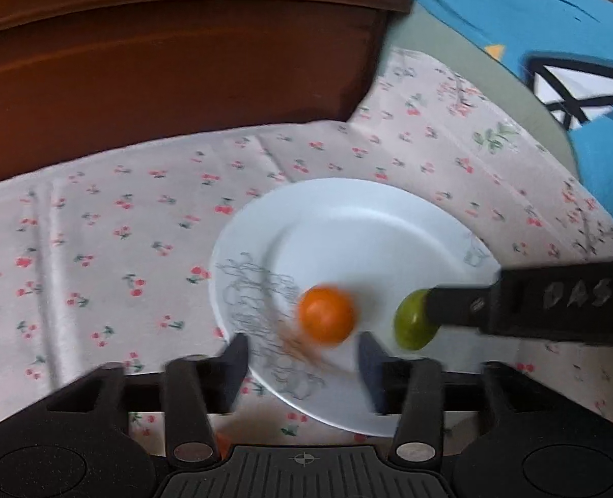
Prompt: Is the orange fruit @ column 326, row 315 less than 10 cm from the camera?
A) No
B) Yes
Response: A

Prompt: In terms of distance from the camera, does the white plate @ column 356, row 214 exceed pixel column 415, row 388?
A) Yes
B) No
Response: A

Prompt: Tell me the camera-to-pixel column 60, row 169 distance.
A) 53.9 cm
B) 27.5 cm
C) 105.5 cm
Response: B

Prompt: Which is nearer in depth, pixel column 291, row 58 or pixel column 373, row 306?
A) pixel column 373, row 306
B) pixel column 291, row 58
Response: A

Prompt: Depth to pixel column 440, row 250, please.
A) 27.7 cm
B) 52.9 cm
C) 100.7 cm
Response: A

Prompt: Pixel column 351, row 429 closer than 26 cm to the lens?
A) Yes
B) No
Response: A

